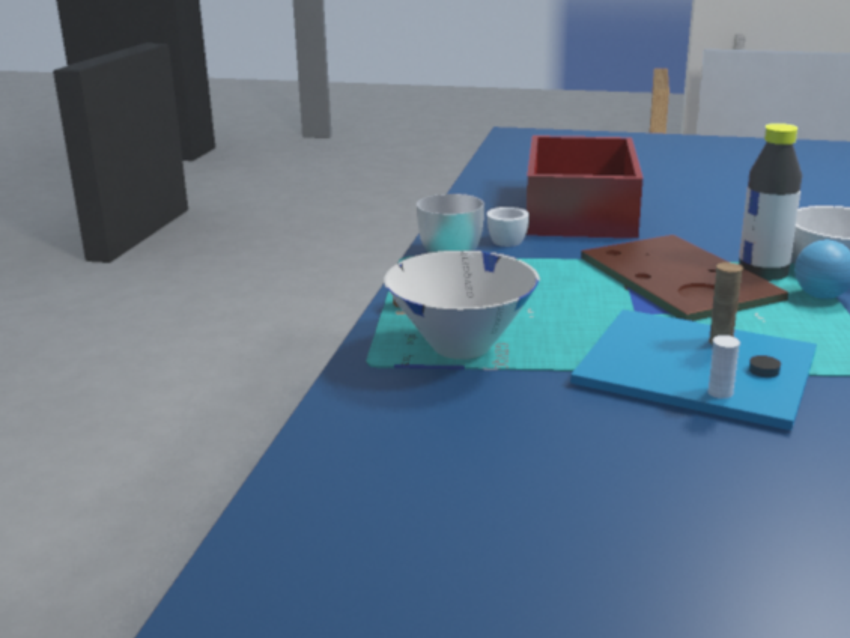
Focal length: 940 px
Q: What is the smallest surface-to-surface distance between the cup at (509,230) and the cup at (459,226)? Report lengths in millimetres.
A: 15 mm.
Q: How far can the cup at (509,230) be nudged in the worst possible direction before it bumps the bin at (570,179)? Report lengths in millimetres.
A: 8 mm.
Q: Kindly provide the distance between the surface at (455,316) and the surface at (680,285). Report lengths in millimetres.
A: 284 mm.
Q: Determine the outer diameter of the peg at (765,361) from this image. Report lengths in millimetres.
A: 25 mm.
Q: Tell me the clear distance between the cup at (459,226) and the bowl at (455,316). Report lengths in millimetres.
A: 138 mm.
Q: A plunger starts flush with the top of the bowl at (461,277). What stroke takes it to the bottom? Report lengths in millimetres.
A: 62 mm.
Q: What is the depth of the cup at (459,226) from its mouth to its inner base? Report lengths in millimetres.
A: 47 mm.
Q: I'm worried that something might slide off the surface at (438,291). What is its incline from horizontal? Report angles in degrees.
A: 57°.
